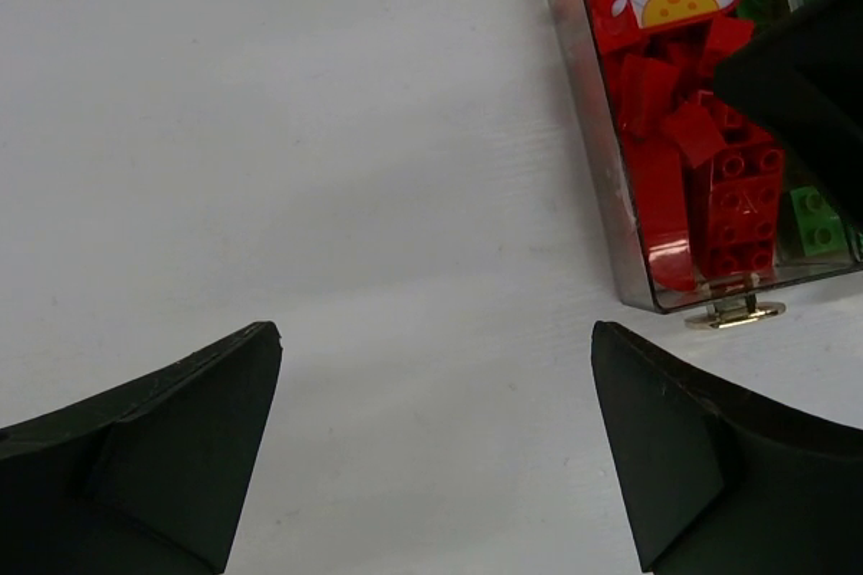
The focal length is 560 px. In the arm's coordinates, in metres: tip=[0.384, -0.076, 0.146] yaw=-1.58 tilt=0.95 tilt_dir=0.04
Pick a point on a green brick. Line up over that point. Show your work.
Green brick: pixel (820, 229)
Spot straight below the gripper: (457, 320)
Gap right in the image ≈ 0.161 m
Gap up in the image ≈ 0.039 m
Image right, in the arm's axes = (cos(yaw), sin(yaw)) = (cos(-1.58), sin(-1.58)) = (-0.009, -1.000)
Image up, in the arm's axes = (-sin(yaw), cos(yaw)) = (1.000, -0.009)
Move = gap right * image right + gap up * image up = 0.161 * (-0.009, -1.000) + 0.039 * (1.000, -0.009) = (0.038, -0.161) m
New position = tip + move = (0.384, -0.076) + (0.038, -0.161) = (0.422, -0.237) m
Distance to move = sqrt(0.038^2 + (-0.161)^2) = 0.165 m
Lined up to begin with (within 0.02 m)? 0.165 >= 0.02, so no
